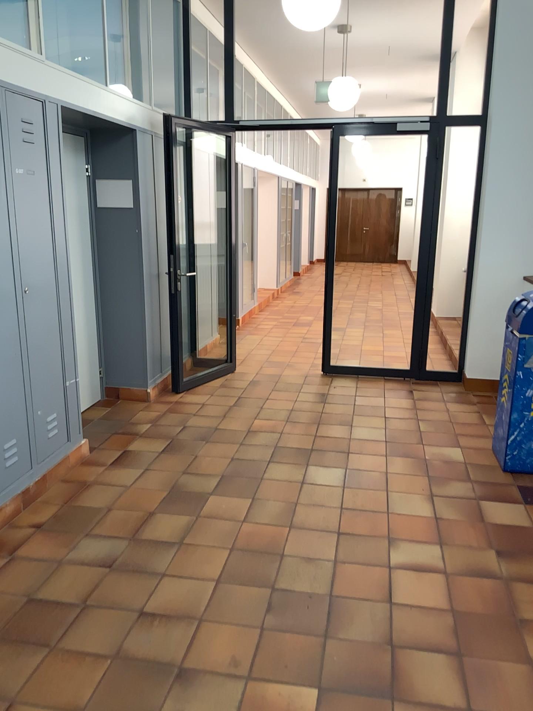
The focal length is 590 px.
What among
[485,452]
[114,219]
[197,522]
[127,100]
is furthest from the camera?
[114,219]

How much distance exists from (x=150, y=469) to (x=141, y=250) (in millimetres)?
1936

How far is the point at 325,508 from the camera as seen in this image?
3.24 m

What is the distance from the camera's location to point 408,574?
264 centimetres

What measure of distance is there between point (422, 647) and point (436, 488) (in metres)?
1.34

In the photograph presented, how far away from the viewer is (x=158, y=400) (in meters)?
4.98

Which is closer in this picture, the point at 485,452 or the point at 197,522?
the point at 197,522

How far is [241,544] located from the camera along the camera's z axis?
288 centimetres

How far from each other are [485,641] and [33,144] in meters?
3.12

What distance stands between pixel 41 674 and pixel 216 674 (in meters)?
0.61

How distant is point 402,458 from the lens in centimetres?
388

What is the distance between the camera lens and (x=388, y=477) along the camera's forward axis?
11.8 feet

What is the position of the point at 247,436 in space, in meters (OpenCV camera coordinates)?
(-0.13, 0.64, 4.26)

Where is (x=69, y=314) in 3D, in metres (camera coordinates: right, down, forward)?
(-1.19, -0.21, 3.60)

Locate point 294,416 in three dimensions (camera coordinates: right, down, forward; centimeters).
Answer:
(23, 54, 464)

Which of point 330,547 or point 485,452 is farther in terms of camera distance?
point 485,452

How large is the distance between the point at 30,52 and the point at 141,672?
295cm

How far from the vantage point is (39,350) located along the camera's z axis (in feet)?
10.6

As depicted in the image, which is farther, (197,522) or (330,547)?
(197,522)

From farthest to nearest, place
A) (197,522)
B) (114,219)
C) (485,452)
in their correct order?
(114,219), (485,452), (197,522)

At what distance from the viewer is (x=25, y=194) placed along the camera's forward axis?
306 cm

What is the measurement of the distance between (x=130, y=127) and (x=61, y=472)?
2642 mm

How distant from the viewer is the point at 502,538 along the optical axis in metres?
2.94
